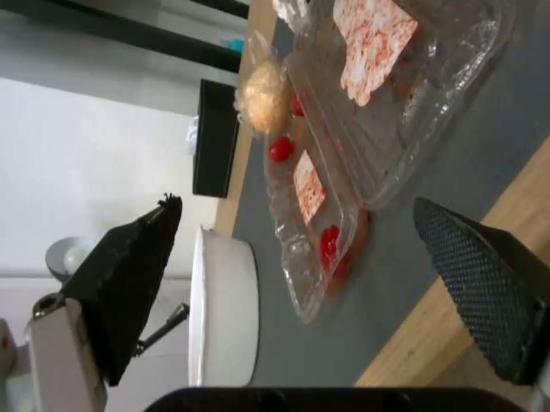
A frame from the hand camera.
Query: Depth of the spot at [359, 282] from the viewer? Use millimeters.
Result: Looks like 220 millimeters.
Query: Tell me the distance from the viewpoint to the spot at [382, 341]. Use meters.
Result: Around 0.194 meters.
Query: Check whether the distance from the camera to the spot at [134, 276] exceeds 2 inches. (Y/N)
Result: Y
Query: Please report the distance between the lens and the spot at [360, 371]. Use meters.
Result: It's 0.216 meters away.
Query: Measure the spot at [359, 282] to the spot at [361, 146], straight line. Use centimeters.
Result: Roughly 8.1 centimeters.
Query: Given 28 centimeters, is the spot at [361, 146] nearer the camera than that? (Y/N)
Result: Y
